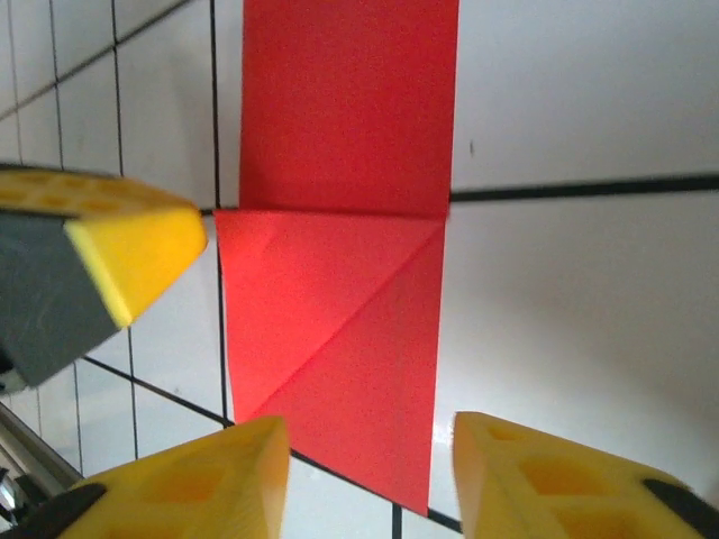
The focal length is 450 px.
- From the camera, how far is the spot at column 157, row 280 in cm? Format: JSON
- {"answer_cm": 13.6}
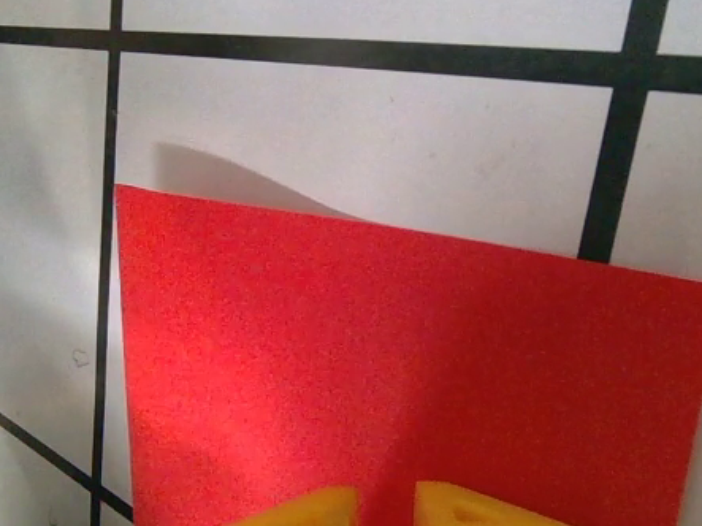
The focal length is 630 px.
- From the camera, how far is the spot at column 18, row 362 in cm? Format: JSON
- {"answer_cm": 16.4}
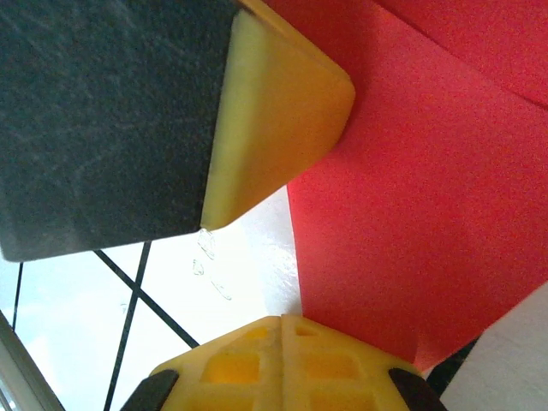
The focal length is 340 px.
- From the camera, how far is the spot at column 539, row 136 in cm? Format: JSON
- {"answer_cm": 6.0}
